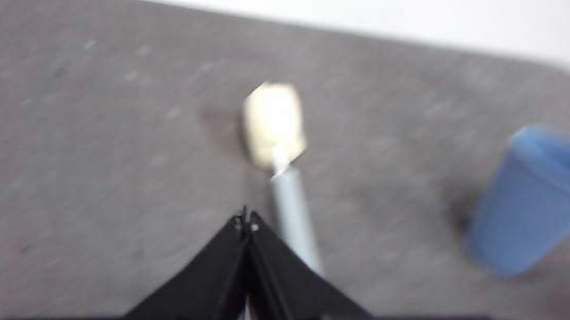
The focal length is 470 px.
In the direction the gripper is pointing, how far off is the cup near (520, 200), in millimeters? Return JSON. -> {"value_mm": 228}
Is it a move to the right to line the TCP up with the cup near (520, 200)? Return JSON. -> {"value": true}
